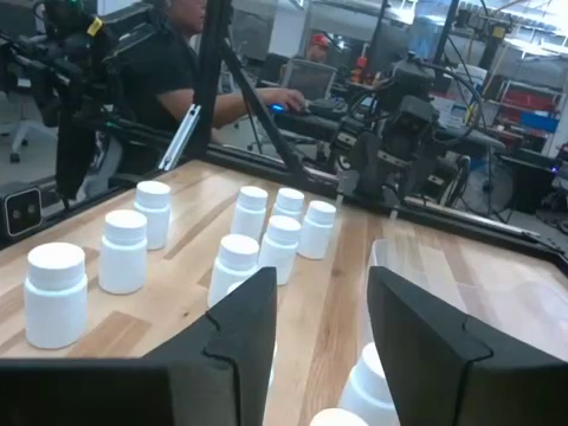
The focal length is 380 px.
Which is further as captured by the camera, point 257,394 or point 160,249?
point 160,249

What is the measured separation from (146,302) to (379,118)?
416 millimetres

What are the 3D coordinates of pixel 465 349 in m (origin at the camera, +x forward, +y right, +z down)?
(0.061, 0.029, 0.022)

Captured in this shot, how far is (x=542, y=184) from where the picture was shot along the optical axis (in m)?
3.539

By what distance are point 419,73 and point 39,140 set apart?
3.287 metres

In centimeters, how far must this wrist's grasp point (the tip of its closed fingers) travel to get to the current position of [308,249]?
39.5

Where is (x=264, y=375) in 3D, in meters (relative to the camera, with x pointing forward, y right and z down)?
(0.085, -0.004, 0.036)

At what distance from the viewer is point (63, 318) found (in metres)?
0.277

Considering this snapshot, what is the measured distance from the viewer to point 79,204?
49.8cm

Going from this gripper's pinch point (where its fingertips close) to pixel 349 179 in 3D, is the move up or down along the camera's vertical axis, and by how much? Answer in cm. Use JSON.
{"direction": "up", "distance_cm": 8.5}

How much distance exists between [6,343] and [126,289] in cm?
9.9

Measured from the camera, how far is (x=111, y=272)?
0.346 metres

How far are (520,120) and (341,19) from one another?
77.24 inches

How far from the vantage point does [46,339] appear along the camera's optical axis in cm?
27.7

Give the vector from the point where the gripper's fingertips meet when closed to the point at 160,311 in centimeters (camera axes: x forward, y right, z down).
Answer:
(23.8, -12.2, 7.0)

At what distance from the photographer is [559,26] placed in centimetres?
364.0

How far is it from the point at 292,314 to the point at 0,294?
0.259m

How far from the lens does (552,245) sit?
29.45 inches

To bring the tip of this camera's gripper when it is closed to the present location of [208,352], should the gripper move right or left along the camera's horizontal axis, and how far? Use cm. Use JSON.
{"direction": "left", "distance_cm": 2.3}

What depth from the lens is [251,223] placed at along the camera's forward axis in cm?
48.5

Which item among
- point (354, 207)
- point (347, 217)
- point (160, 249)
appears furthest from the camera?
point (354, 207)

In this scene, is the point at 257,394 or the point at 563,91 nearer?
the point at 257,394

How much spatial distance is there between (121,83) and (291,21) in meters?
3.256

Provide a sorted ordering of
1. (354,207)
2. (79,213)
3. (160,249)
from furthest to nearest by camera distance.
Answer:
(354,207) → (79,213) → (160,249)

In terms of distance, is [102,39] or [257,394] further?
[102,39]

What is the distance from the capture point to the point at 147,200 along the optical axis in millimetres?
414

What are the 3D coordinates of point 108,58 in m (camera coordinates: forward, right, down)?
(0.754, -0.344, -0.302)
